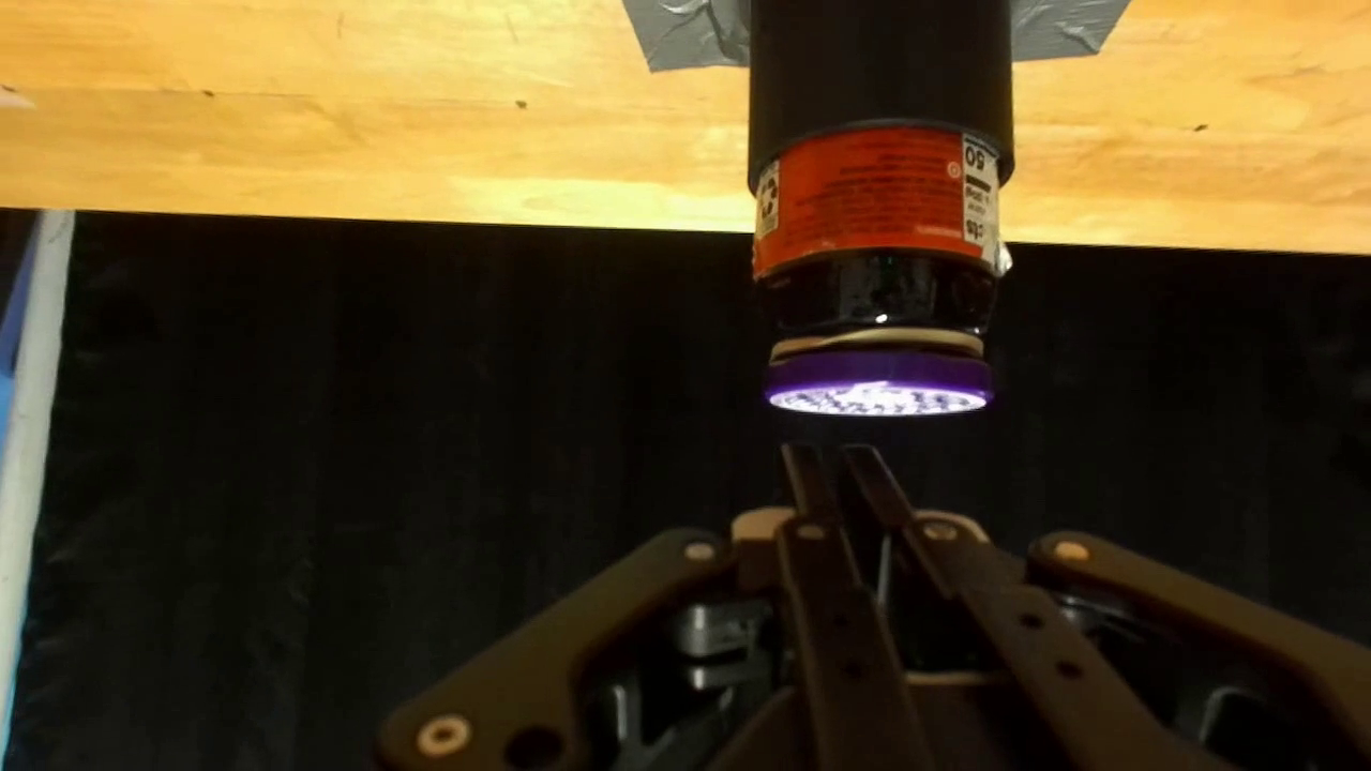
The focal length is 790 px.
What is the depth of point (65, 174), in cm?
42.9
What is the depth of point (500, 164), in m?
0.40
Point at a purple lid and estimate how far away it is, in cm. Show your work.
Location: (878, 377)
Edges: (767, 382), (991, 382)
Apparent size = 991 - 767 = 224 px
Real size: about 5.8 cm
Depth = focal length * real size / apparent size = 790 * 5.8 / 224 = 20.5 cm
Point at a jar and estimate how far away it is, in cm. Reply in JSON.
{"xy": [873, 193], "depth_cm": 20.4}
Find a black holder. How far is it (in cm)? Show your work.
Location: (878, 64)
Edges: (749, 93), (1011, 93)
Apparent size = 1011 - 749 = 262 px
Real size: about 7.4 cm
Depth = focal length * real size / apparent size = 790 * 7.4 / 262 = 22.3 cm
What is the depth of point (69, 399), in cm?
71.1
